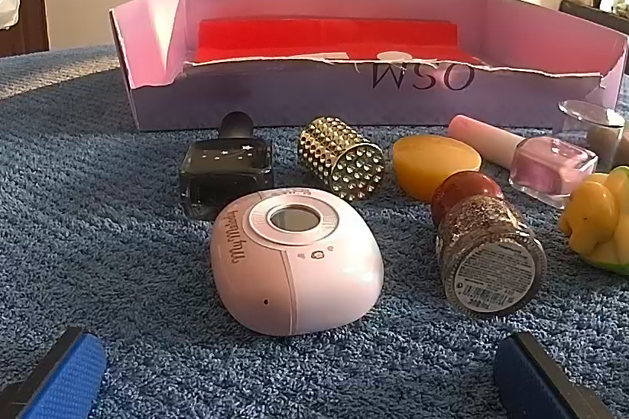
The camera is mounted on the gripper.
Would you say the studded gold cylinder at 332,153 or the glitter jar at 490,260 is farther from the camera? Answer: studded gold cylinder
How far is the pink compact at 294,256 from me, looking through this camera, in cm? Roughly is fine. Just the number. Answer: 12
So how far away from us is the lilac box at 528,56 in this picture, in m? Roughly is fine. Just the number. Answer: 0.38
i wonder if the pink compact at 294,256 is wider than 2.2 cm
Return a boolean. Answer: true
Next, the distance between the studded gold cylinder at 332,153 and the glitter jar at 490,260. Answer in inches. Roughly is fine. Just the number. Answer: 3
